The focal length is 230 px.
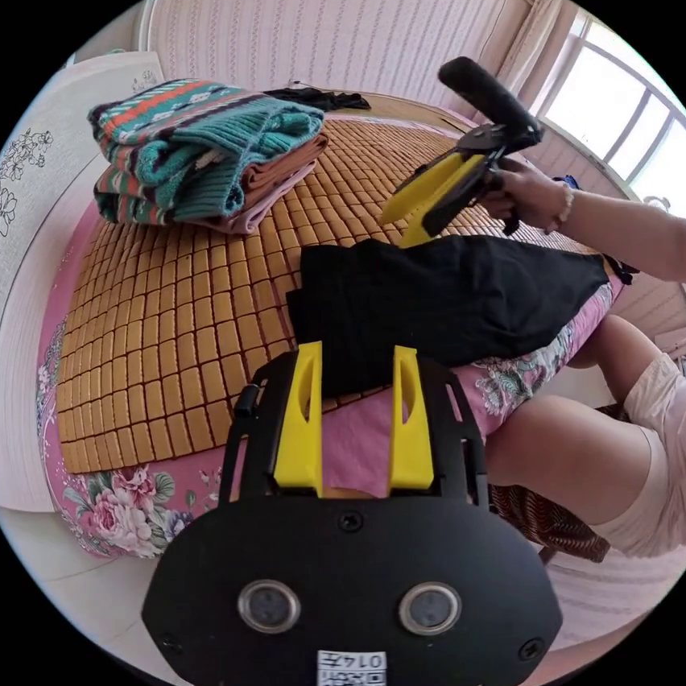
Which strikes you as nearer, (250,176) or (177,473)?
(177,473)

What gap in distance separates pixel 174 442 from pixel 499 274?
524mm

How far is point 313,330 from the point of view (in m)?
0.259

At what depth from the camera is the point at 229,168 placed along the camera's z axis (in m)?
0.206

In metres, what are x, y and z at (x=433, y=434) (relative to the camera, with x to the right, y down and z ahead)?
(0.032, 0.033, 0.073)

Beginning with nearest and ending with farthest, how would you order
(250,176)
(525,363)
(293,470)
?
(293,470) → (250,176) → (525,363)

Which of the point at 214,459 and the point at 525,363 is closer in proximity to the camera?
the point at 214,459

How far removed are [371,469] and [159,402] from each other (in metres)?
0.249

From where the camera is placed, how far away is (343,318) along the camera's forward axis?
0.270m

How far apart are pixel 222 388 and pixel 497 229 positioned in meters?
0.617

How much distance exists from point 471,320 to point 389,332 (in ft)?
0.436

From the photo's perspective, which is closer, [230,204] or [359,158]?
[230,204]

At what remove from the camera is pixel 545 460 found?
206mm

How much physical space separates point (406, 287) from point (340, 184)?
0.920ft

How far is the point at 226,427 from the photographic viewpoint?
20.5 centimetres

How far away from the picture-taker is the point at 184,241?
0.297 meters

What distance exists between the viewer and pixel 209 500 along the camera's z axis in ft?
0.591

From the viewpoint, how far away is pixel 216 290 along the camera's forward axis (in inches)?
10.62

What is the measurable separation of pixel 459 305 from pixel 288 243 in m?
0.267

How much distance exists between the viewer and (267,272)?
289 mm

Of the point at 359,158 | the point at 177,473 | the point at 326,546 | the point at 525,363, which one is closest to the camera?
the point at 326,546

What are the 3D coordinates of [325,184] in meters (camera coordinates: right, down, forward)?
(-0.039, -0.319, 0.393)

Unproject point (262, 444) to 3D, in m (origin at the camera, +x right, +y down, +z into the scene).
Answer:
(-0.028, 0.035, 0.071)
